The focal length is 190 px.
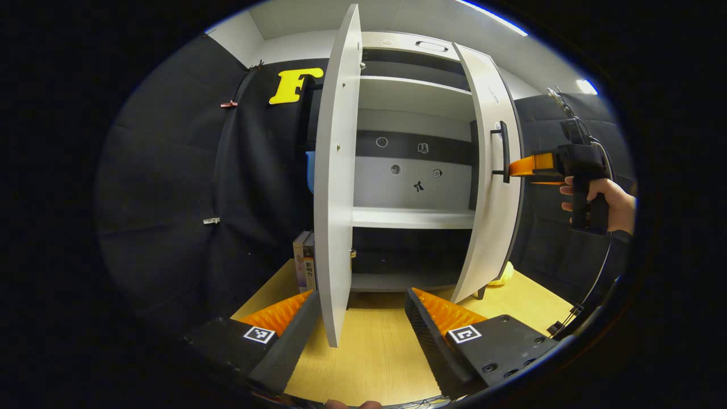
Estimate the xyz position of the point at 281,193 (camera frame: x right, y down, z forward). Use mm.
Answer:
(-393, -77, 815)

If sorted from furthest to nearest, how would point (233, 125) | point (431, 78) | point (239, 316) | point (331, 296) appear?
point (233, 125) → point (431, 78) → point (239, 316) → point (331, 296)

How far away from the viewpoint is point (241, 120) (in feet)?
2.276

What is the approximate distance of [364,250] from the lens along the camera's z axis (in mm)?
672

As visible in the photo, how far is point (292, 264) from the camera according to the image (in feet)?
2.713

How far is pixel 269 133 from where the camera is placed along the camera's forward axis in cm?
75.3

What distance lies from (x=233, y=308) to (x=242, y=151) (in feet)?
3.367

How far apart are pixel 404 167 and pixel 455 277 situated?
47.9 cm

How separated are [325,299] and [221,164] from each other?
901mm

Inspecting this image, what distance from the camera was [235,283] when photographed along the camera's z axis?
788mm

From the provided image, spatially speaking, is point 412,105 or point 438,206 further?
point 438,206

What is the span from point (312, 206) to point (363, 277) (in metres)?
0.492

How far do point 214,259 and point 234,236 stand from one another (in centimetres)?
18.7

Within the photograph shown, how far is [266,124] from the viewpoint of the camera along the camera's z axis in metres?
0.741

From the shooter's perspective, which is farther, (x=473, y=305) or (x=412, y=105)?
(x=412, y=105)

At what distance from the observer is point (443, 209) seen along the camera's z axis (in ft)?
2.278

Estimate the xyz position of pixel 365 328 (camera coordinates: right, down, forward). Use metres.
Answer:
(0.008, 0.382, 0.403)

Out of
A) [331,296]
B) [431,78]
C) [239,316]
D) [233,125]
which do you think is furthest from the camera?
[233,125]

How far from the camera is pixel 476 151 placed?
0.614 meters

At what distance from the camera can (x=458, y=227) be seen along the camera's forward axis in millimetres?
413

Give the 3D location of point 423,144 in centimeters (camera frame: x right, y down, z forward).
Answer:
(24.4, -28.4, 65.5)

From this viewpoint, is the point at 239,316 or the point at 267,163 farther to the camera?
the point at 267,163

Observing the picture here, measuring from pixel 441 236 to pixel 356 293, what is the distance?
1.333 feet
